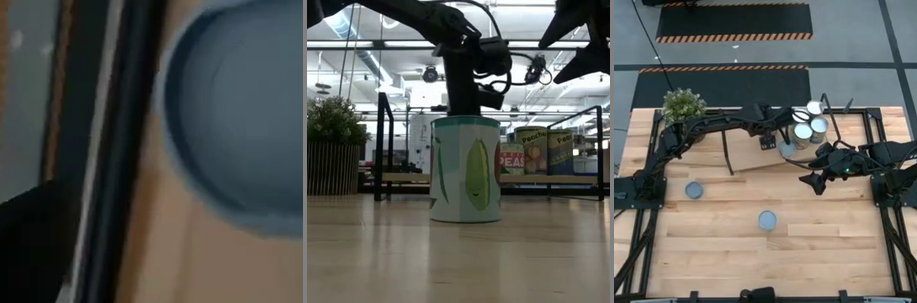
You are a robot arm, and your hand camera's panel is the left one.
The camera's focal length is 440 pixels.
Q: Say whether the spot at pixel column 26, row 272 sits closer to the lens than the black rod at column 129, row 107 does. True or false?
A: true
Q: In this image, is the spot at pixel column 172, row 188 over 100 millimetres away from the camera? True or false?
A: true
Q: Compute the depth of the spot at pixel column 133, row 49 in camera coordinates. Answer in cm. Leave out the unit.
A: 24.1
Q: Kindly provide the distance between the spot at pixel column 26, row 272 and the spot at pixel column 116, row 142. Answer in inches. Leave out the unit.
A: 7.2
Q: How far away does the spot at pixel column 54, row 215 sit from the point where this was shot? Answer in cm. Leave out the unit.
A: 9.3
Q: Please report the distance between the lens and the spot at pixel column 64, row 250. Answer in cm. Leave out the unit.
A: 10.0
